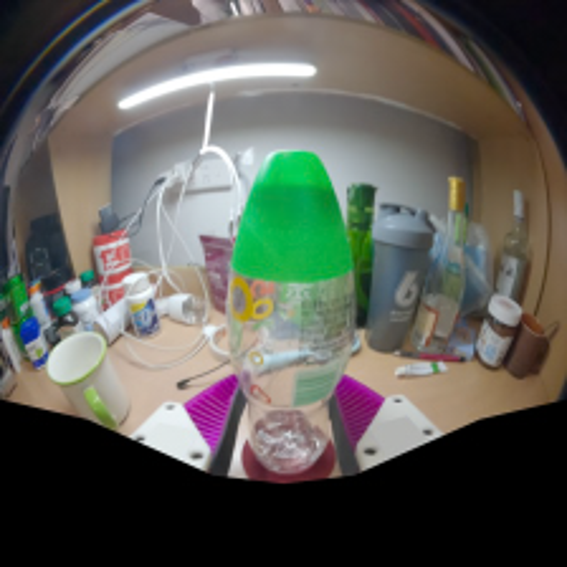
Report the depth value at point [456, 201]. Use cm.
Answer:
22.1
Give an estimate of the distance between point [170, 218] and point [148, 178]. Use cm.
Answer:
15.7
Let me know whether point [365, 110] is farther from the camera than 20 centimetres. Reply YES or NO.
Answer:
YES
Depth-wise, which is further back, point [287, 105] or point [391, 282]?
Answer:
point [287, 105]
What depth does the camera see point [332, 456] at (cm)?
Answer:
15.7
